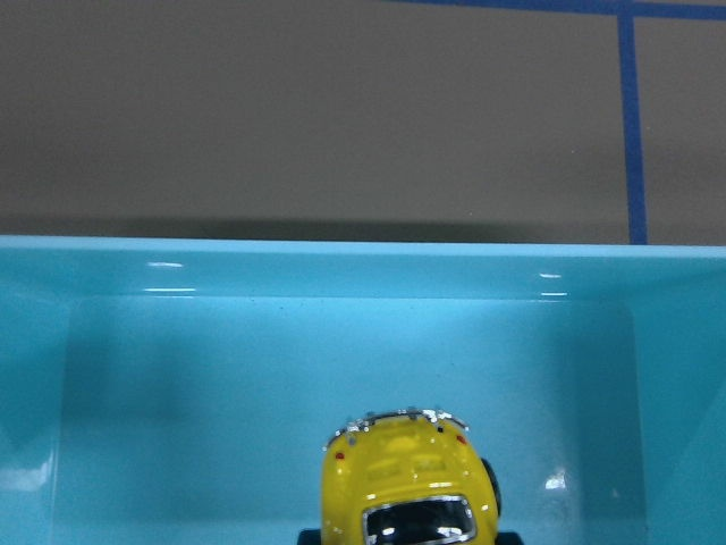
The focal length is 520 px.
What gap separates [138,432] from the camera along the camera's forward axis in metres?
0.27

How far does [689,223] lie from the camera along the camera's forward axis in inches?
11.66

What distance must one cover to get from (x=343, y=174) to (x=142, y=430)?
0.564ft

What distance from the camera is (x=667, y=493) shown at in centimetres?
25.6

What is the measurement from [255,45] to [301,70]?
0.03 meters

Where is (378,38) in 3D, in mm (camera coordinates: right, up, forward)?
(9, 136, 306)

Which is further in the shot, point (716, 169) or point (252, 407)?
point (716, 169)

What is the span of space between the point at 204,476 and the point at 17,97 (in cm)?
23.2

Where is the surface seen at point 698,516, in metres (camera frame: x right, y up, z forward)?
(0.151, -0.111, 0.235)

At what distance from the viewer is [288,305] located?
28.1 cm

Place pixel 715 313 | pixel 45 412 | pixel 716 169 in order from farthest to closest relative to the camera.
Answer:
pixel 716 169 → pixel 45 412 → pixel 715 313

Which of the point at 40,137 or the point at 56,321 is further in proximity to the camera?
the point at 40,137

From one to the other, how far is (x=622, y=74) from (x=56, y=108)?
0.33 meters

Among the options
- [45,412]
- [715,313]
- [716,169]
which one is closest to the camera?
[715,313]

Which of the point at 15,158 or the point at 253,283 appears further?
the point at 15,158

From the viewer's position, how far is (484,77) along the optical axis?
0.999 ft

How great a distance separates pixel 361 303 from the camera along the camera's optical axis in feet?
0.93

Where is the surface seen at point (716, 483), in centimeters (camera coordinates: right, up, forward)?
(15.2, -9.2, 22.4)

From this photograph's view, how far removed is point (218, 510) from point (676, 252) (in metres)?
0.24

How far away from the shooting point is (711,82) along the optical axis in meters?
0.31

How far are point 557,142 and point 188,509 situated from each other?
281 mm

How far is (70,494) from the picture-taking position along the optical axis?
26.3cm

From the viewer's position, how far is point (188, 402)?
0.27 m
